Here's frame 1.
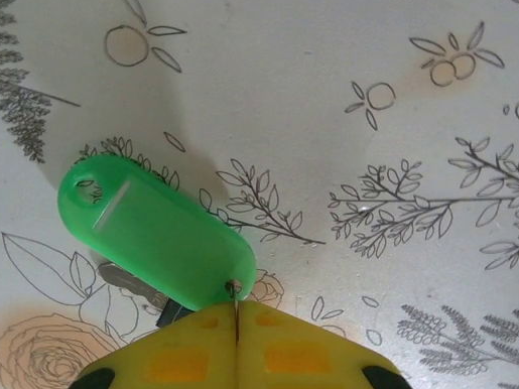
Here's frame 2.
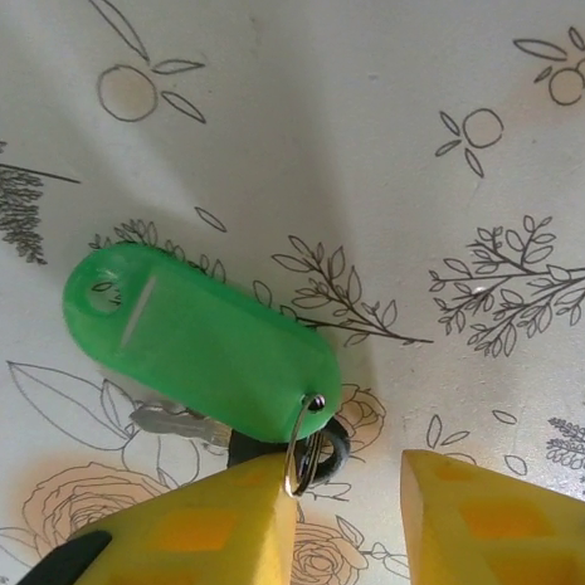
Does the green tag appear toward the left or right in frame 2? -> left
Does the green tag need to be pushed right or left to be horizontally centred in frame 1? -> right
